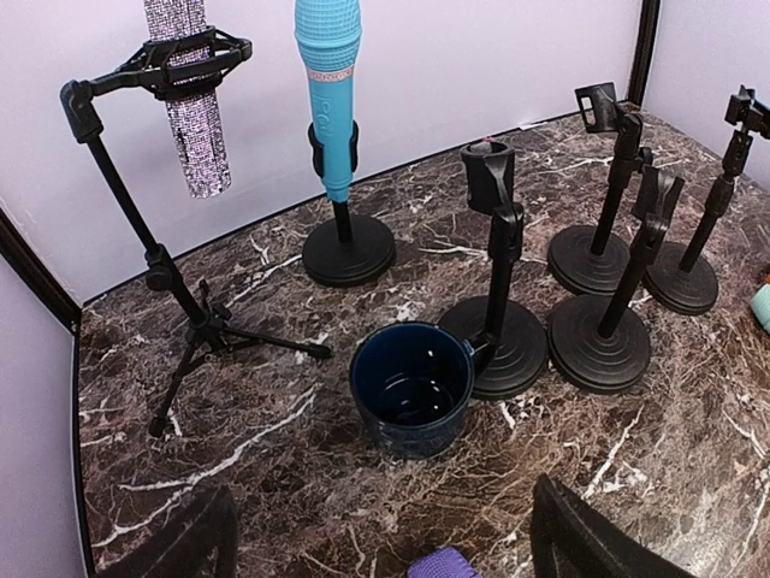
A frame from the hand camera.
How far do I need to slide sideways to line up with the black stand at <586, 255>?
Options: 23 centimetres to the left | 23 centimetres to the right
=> 23 centimetres to the right
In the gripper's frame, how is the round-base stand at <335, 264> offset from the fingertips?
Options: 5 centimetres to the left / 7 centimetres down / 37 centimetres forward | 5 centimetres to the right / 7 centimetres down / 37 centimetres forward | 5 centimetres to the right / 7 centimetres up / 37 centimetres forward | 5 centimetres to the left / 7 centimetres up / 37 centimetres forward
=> 5 centimetres to the left / 7 centimetres down / 37 centimetres forward
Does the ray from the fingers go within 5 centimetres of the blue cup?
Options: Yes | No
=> No
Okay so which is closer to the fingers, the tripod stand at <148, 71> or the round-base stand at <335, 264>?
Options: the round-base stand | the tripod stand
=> the tripod stand
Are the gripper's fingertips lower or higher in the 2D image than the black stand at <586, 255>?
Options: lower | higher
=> lower
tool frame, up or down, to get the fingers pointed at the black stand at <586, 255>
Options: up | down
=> down
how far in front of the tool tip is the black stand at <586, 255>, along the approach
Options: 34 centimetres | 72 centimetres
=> 34 centimetres
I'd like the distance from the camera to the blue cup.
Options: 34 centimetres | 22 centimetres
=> 34 centimetres
